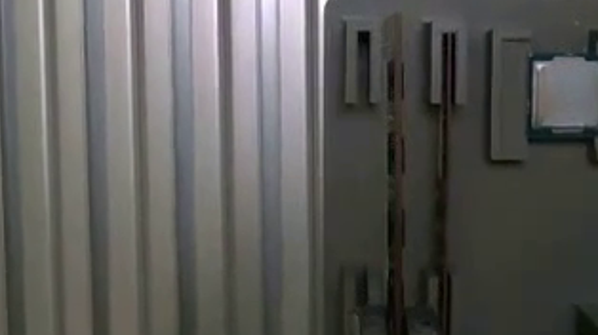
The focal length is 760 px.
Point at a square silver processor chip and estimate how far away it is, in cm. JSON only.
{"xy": [564, 82], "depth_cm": 32.6}
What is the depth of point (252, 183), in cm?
34.5
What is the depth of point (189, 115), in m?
0.343
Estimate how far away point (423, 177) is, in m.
0.338
